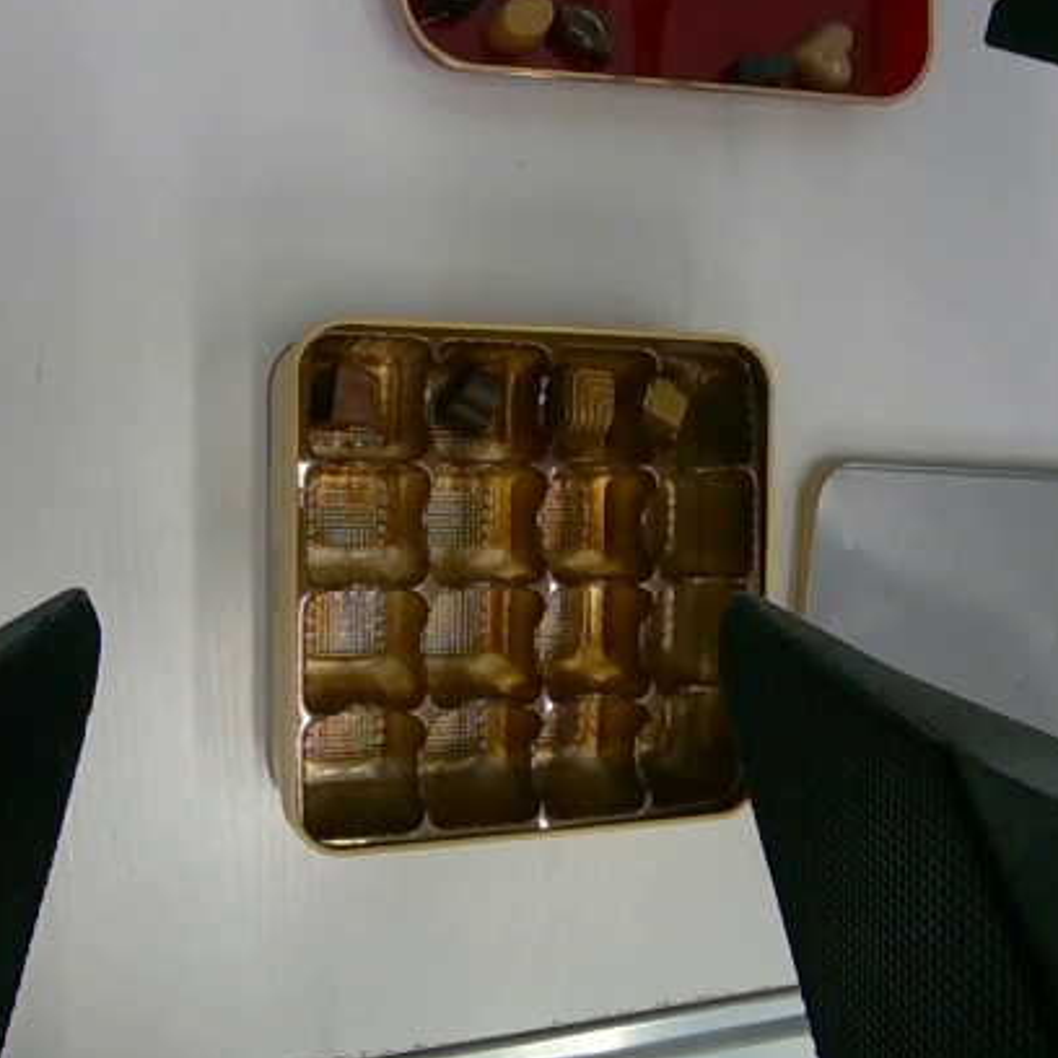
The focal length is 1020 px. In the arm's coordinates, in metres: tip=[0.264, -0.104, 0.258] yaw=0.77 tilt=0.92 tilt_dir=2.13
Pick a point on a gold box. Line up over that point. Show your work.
Gold box: pixel (283, 592)
Spot straight below the gripper: (245, 550)
Error right in the picture ≈ 0.010 m
Error up in the picture ≈ -0.013 m
Picture right, in the arm's axes = (cos(yaw), sin(yaw)) = (cos(0.77), sin(0.77)) = (0.718, 0.696)
Picture up, in the arm's axes = (-sin(yaw), cos(yaw)) = (-0.696, 0.718)
Move = error right * picture right + error up * picture up = 0.010 * (0.718, 0.696) + (-0.013) * (-0.696, 0.718) = (0.016, -0.002) m
Goal = tip + move = (0.264, -0.104) + (0.016, -0.002) = (0.280, -0.106) m
Length of the move = sqrt(0.016^2 + (-0.002)^2) = 0.016 m
Already lined up (within 0.02 m)? 0.016 < 0.02, so yes
